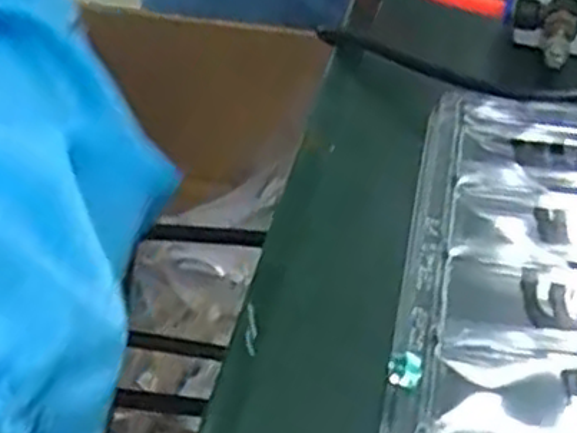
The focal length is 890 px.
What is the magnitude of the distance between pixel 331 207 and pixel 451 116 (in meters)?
0.09

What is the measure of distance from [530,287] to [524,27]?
14.7 centimetres

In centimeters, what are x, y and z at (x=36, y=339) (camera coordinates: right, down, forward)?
(-6.4, 3.3, 25.1)

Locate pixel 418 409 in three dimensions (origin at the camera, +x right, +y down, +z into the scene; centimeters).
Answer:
(4.5, 6.8, 30.8)

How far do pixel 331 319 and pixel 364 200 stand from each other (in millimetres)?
92

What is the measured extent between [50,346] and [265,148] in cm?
60.2

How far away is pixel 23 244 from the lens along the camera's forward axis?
26.5cm

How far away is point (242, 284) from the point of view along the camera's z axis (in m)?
0.82

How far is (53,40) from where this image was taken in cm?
33.8

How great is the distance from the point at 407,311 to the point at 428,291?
0.56 inches

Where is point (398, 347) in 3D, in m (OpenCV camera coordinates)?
(0.040, 0.048, 0.326)

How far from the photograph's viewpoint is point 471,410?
31.3 centimetres

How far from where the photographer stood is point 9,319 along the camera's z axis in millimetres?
249

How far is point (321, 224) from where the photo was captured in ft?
1.55

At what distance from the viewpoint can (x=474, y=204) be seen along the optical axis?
387 mm

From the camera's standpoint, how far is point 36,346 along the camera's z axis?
9.86 inches

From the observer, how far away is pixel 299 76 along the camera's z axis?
2.487 feet
